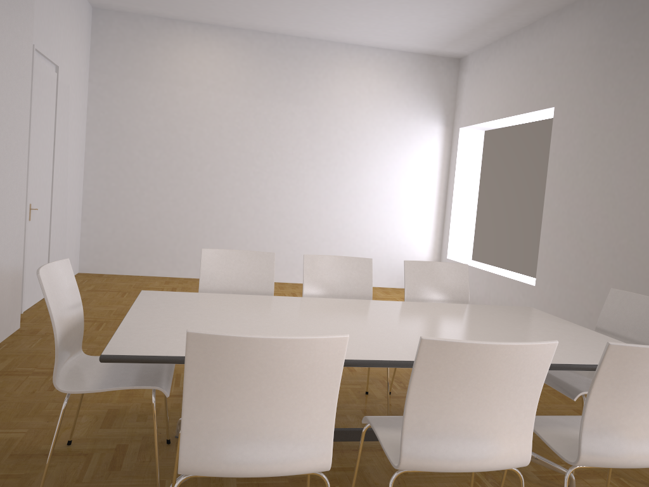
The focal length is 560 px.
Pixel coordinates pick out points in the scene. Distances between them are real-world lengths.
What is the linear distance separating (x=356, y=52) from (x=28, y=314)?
215 inches

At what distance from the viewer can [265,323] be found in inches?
102

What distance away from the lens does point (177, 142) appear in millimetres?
7697

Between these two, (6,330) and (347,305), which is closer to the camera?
(347,305)

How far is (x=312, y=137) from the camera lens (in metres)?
8.07

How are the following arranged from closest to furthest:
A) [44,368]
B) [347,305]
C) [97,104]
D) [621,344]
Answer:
[621,344] → [347,305] → [44,368] → [97,104]

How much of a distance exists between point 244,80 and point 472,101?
3.20 m

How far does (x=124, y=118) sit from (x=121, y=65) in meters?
0.70

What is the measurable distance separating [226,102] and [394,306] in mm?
5352

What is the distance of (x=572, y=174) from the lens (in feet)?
18.4

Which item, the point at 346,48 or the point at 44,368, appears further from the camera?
the point at 346,48

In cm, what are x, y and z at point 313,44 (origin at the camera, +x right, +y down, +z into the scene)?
(-16, -266, 796)

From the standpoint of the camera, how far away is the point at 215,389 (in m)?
1.65

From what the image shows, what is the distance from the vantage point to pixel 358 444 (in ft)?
9.99

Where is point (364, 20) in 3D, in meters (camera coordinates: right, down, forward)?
(0.50, -2.61, 6.95)

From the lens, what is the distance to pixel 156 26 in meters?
7.52

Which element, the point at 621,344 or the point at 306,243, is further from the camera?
the point at 306,243

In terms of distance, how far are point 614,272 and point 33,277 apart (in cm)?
543

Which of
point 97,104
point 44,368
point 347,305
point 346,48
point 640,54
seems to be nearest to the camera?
point 347,305

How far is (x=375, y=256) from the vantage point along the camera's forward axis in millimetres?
8402

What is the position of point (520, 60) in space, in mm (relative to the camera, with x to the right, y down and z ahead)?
(2347, -2047, 6724)

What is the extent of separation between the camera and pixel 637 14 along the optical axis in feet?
16.0

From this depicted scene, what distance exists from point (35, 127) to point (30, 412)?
3.09 metres
